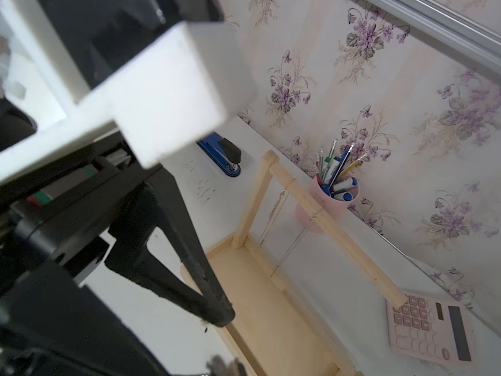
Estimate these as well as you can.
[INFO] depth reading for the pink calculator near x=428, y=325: 22.1 in.
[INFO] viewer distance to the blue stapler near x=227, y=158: 26.5 in.
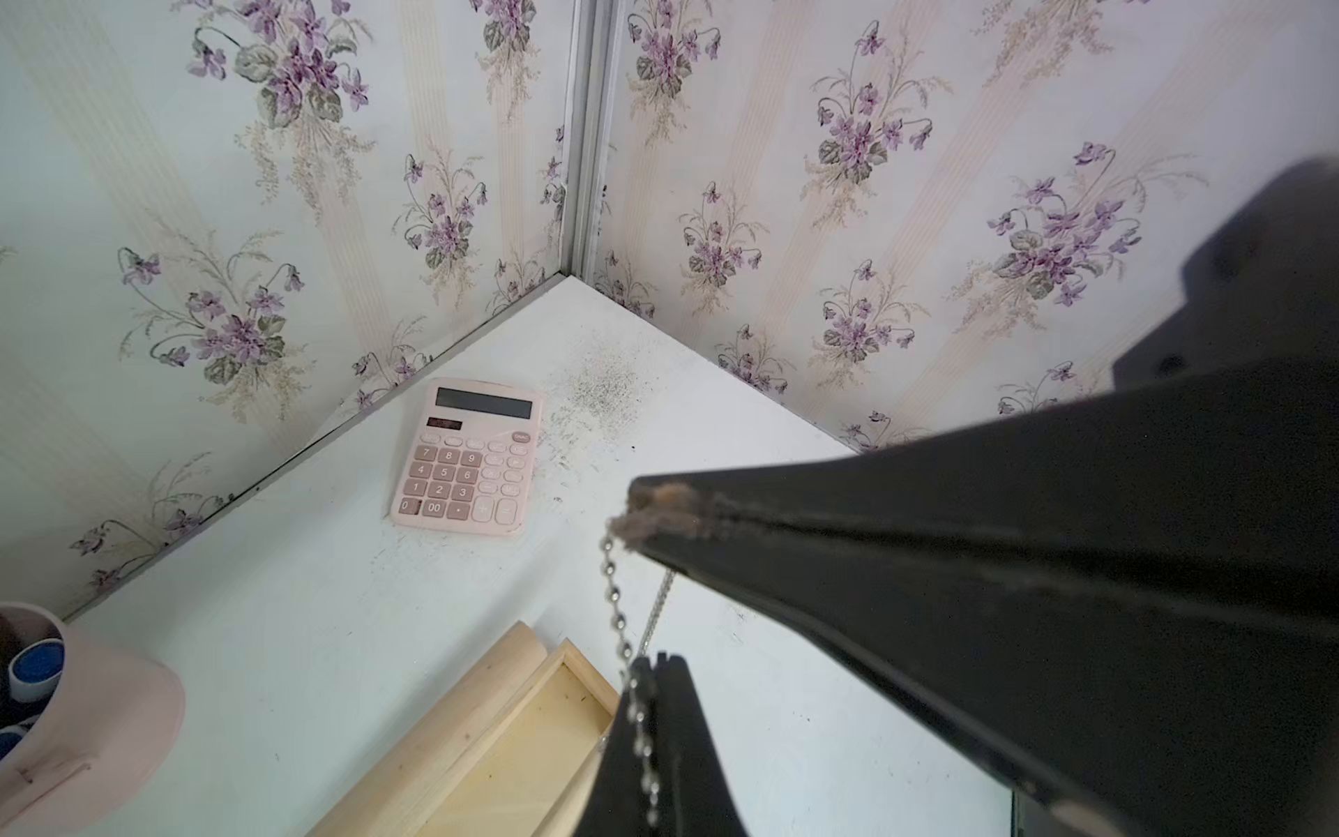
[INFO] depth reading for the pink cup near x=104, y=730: 10.4 in.
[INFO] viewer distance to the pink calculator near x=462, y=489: 17.8 in.
